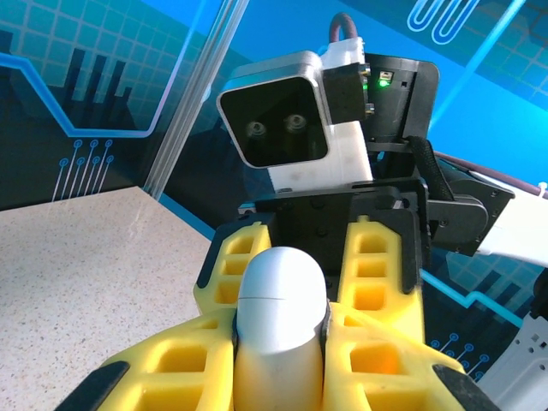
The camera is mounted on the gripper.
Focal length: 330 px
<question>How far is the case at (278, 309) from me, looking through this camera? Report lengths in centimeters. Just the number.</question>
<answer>7.2</answer>
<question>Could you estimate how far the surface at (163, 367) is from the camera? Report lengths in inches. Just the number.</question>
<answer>2.7</answer>
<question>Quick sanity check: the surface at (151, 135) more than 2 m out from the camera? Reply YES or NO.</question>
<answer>NO</answer>
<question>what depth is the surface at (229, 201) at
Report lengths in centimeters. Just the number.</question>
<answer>85.9</answer>
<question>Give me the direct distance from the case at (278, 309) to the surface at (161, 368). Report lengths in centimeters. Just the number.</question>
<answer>2.7</answer>
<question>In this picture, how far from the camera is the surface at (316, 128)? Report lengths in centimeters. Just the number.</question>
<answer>14.0</answer>
